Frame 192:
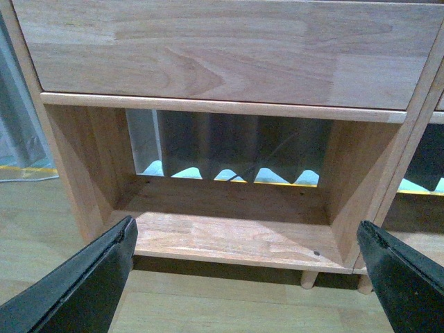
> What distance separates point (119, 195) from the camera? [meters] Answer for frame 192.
Around 0.749 m.
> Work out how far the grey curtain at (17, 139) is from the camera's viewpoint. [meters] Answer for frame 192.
Around 1.007 m.
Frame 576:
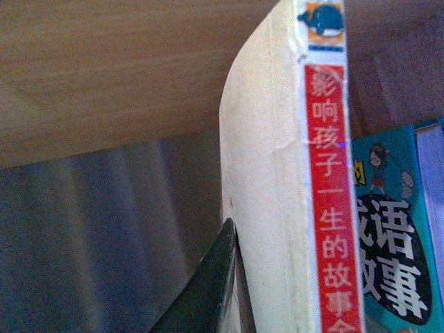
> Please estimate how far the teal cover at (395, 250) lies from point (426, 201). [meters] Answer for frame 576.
Around 0.048 m.
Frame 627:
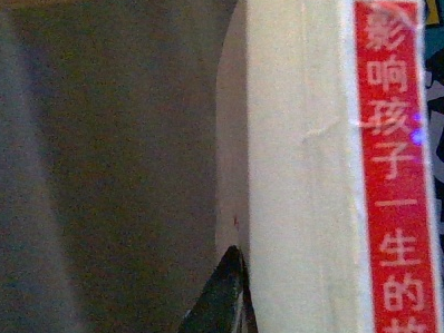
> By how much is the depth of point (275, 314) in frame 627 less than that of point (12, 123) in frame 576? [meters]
0.147 m.
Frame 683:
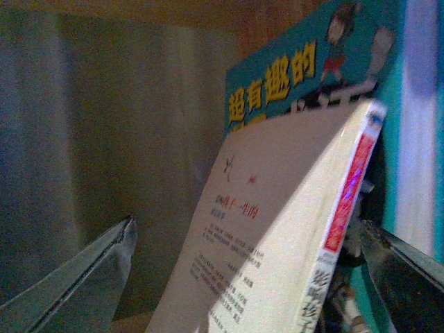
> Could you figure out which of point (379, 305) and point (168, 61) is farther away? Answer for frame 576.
Point (379, 305).
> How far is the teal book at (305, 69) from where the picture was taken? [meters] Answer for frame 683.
Around 0.160 m.
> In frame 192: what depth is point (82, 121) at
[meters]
Around 0.531 m.
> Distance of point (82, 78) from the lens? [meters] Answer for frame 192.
Around 0.407 m.
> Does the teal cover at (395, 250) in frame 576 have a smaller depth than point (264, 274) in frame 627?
No.
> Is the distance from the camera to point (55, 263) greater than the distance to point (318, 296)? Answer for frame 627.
Yes.
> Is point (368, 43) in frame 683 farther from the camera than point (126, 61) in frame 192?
No.
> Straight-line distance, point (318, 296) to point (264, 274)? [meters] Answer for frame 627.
Around 0.016 m.
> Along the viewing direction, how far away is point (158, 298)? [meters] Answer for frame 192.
Around 0.696 m.
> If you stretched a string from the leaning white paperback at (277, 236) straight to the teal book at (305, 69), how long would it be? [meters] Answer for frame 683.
Around 0.098 m.
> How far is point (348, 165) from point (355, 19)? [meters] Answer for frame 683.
Around 0.075 m.
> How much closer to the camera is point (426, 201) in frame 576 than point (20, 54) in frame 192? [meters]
0.217 m.
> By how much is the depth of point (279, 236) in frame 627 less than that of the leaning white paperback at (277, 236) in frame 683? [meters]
0.053 m.
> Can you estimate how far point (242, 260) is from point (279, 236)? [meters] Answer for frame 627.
Around 0.019 m.
